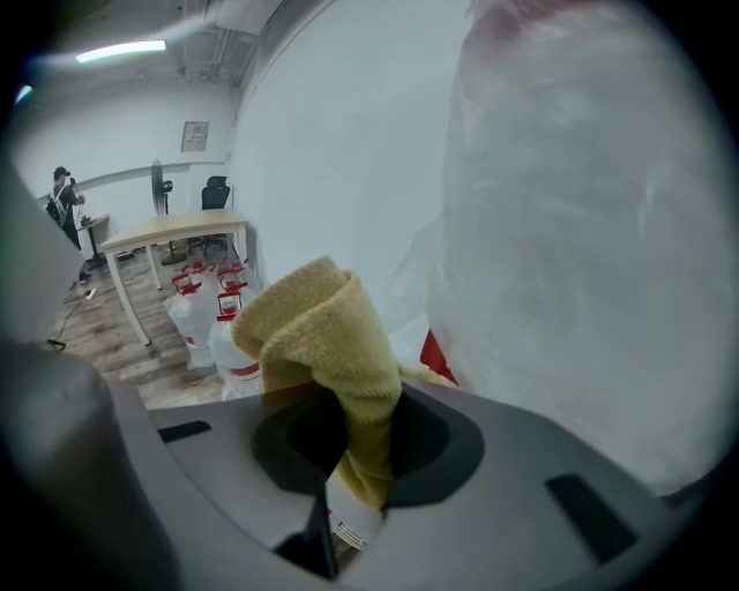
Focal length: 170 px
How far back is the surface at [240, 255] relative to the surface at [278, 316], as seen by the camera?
by 96.9 centimetres

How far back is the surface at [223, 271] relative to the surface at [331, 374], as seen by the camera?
by 76.0 centimetres

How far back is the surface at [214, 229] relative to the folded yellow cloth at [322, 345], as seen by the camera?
by 78.1 centimetres

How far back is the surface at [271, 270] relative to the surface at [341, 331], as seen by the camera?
by 84.0 centimetres

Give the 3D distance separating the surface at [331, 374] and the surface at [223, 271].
114.9 centimetres

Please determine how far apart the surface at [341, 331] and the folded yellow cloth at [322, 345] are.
Straight line: 1.0 centimetres.

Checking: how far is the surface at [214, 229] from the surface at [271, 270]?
Around 52.0 centimetres.

